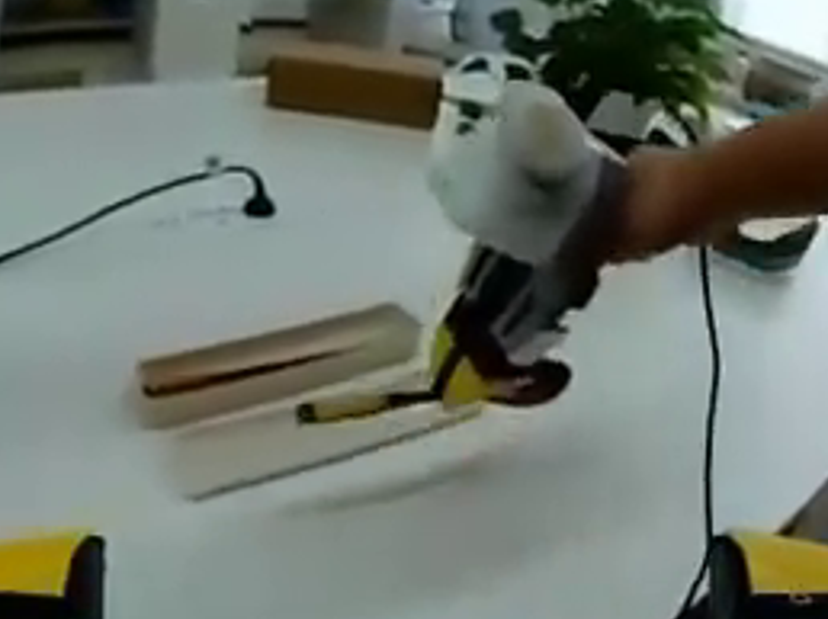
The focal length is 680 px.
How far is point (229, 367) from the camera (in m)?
0.480
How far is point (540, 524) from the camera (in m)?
0.413
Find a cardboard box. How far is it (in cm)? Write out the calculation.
Position in the image: (316, 78)
Opposite edges: (271, 70), (439, 96)
Apparent size = √((439 - 271)² + (96 - 70)²) = 170 px
Physical size ≈ 29.4 cm
Distance from the camera = focal length · physical size / apparent size = 680 · 29.4 / 170 = 117.6 cm
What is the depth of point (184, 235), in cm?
69.1
